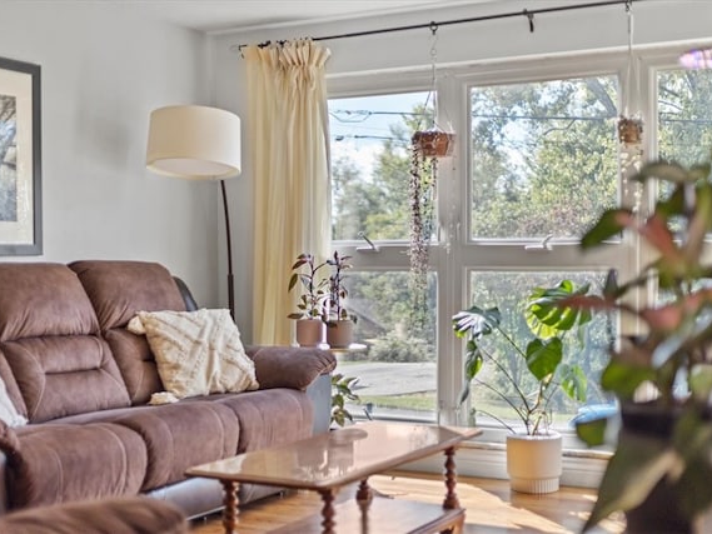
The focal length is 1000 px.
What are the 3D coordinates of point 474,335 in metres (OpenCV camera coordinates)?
(0.56, 0.33, 4.74)

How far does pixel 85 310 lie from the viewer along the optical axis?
4.32 metres

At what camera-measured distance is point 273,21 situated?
17.9ft

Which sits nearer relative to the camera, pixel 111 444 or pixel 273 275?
pixel 111 444

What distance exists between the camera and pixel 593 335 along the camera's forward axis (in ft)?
15.9

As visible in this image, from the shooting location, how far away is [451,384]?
5149 mm

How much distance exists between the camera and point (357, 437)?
374 centimetres

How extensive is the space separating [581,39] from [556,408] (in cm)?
178

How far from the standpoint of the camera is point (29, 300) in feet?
13.2

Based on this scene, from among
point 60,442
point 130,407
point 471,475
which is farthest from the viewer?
point 471,475

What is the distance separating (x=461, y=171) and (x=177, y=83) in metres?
1.65

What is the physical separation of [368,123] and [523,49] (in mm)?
965

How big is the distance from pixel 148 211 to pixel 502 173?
1859mm

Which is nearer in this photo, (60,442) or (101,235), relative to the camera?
(60,442)

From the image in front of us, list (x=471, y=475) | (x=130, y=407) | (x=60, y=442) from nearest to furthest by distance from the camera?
(x=60, y=442) → (x=130, y=407) → (x=471, y=475)

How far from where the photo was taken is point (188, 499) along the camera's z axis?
3.87 meters

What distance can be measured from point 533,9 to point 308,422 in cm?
224

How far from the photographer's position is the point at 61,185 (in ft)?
15.5

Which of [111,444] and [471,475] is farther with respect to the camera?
[471,475]

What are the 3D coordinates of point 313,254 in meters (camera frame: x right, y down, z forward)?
(-0.22, -0.07, 5.28)

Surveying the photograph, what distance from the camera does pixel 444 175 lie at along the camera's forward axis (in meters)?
5.18

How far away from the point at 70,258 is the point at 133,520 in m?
3.93

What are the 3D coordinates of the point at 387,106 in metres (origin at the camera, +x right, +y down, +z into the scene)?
(0.17, -0.86, 5.38)
